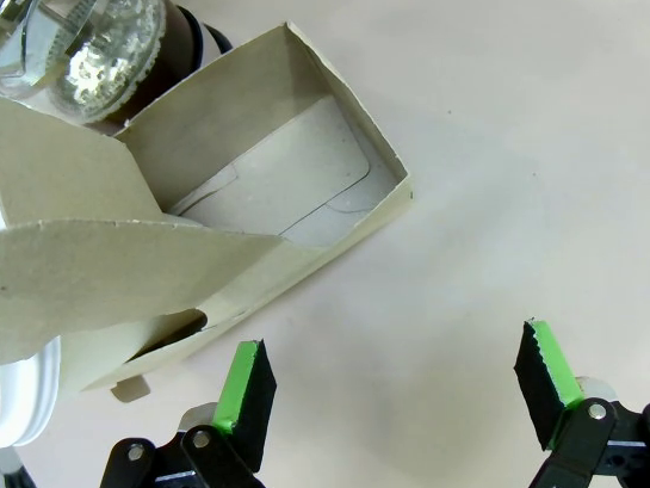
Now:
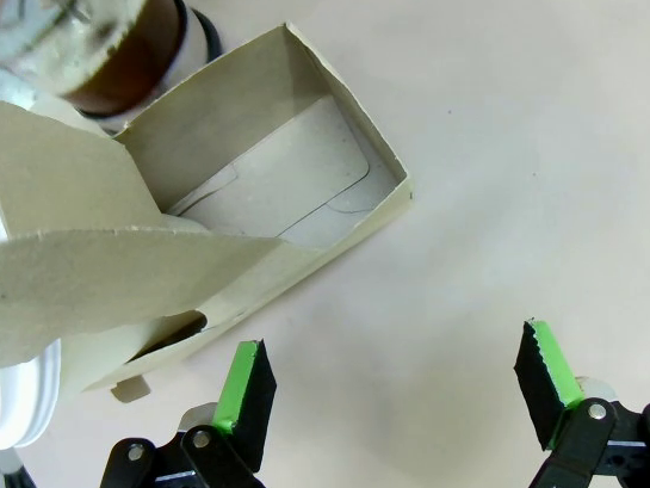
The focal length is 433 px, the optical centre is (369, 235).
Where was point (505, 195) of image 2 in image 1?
[505, 194]
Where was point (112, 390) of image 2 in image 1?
[112, 390]
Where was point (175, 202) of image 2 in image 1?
[176, 201]
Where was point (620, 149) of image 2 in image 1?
[620, 149]
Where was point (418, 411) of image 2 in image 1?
[418, 411]
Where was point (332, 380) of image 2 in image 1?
[332, 379]
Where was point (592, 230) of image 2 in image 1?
[592, 230]
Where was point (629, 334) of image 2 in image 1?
[629, 334]
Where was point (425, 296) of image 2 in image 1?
[425, 296]
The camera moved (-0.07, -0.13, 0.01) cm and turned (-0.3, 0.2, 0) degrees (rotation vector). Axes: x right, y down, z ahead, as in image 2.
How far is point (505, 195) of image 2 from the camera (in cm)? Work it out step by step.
Same point in image 1: (505, 194)
Lens distortion: small
With the camera's turn undone = (505, 194) rotated by (0.3, -0.2, 0) degrees = (503, 192)
Parallax in y = 192 - 195 = -3 px, too small to triangulate
Estimated depth ~ 23.2 cm
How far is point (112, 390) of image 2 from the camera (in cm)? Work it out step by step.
Same point in image 1: (112, 390)
Lens distortion: too large to triangulate
Estimated depth ~ 25.9 cm
